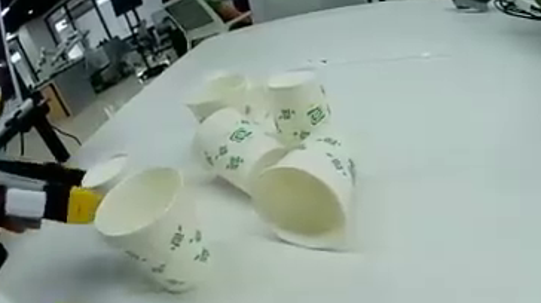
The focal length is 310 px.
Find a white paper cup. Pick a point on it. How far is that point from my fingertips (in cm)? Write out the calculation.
Where the fingertips would meet: at (261, 295), depth ≈ 12.8 cm
White paper cup: at (152, 241), depth ≈ 19.9 cm
Ahead = object depth − fingertip depth = 19.9 − 12.8 = 7.1 cm
Right of the fingertips ≈ -6.7 cm
Down from the fingertips ≈ -0.7 cm
Straight-line distance = √(ahead² + right² + down²) = √(7.1² + (-6.7)² + (-0.7)²) = 9.8 cm
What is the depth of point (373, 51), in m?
0.53
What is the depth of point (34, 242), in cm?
37.9
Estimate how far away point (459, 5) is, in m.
0.61
